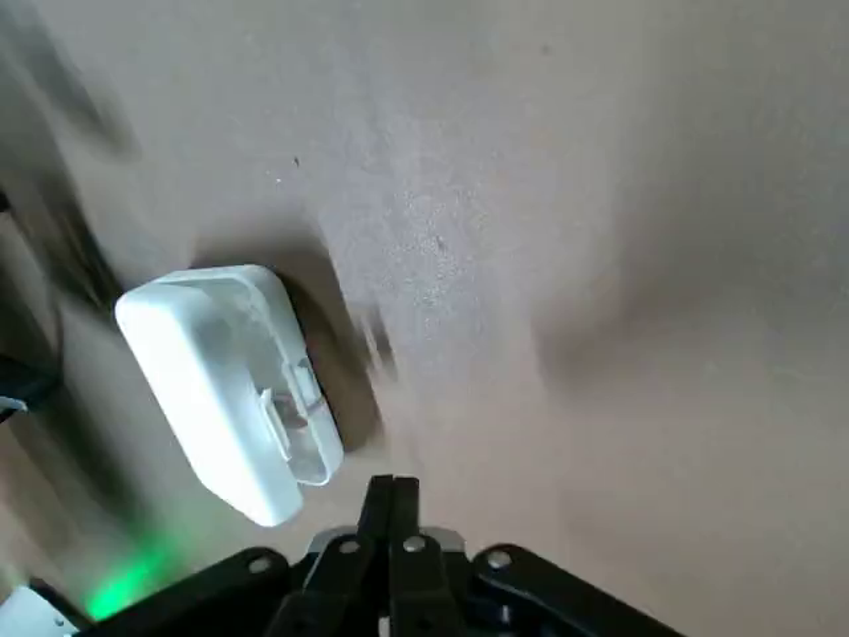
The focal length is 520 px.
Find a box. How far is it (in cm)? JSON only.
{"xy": [218, 386], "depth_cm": 20.3}
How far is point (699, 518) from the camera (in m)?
0.181
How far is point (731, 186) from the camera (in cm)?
13.1
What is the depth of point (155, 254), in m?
0.250
